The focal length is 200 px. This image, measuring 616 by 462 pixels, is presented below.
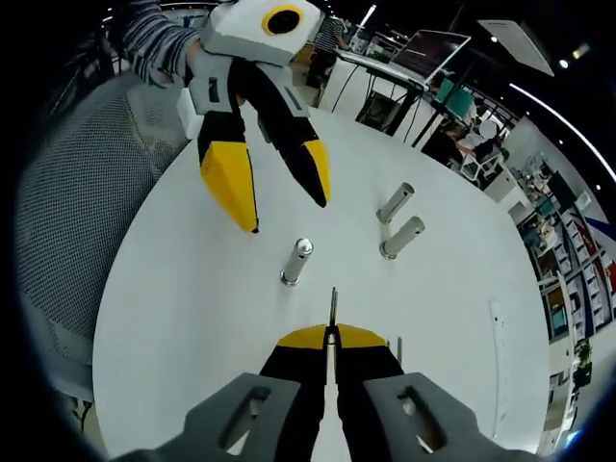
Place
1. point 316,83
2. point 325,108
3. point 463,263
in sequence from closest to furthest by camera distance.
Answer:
point 463,263, point 325,108, point 316,83

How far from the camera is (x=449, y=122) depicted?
5.453 feet

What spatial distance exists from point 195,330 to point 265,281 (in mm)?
82

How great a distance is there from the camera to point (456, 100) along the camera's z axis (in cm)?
108.7

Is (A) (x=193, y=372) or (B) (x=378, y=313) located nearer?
(A) (x=193, y=372)

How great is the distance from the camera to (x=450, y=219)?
36.5 cm

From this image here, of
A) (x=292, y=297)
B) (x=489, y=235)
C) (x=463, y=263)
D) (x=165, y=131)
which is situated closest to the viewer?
(x=292, y=297)

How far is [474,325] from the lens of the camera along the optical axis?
23.5cm

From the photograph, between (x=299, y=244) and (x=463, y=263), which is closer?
(x=299, y=244)

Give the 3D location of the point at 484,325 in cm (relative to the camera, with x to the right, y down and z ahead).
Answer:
(28.4, 15.7, 24.2)

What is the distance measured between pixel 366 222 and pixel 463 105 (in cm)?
168.9

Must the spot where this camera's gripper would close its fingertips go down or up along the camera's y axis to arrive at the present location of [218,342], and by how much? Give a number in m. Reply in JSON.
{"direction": "down", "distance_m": 0.028}

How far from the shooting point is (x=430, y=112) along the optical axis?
1479mm

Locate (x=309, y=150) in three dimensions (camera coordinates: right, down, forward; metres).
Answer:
(-0.008, -0.057, 0.129)

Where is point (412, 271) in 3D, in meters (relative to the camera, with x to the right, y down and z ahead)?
(0.122, 0.048, 0.250)

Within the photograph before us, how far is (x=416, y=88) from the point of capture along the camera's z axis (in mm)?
393

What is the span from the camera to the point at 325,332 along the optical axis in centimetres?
9.8

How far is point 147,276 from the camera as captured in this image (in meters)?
0.14

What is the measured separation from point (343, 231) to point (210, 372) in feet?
0.69

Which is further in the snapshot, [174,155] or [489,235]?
[489,235]

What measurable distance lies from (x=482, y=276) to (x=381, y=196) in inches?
10.60

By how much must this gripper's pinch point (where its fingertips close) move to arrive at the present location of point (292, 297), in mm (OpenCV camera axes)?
(-31, -3, 59)

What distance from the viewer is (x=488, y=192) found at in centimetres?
240.5

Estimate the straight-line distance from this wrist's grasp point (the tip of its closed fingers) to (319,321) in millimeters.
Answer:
58

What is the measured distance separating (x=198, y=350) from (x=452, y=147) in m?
2.47

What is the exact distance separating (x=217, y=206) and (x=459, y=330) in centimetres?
36.3

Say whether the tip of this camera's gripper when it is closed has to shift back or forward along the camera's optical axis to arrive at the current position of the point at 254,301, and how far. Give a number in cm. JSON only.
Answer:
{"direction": "forward", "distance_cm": 4.5}
